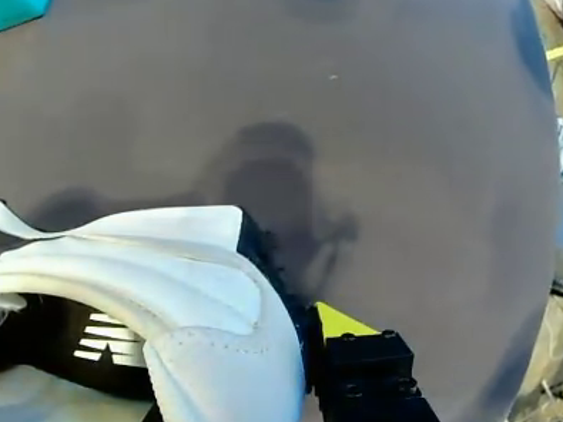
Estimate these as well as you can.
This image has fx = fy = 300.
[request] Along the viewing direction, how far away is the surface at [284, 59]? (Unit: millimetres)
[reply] 232 millimetres.
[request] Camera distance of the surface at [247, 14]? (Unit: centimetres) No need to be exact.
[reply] 23 centimetres.
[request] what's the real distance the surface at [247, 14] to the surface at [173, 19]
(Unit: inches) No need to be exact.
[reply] 3 inches.
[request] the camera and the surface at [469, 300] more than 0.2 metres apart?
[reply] Yes.
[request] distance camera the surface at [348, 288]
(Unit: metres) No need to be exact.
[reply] 0.24 metres.
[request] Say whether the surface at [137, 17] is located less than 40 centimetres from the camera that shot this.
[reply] Yes.
